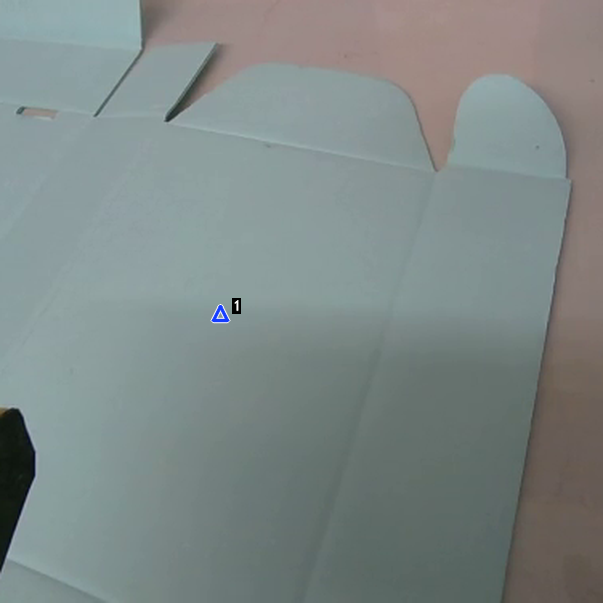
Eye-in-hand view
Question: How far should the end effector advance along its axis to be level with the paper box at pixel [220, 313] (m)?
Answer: Approximately 0.085 meters.

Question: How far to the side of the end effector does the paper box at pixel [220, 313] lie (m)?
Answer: Left by 0.034 meters.

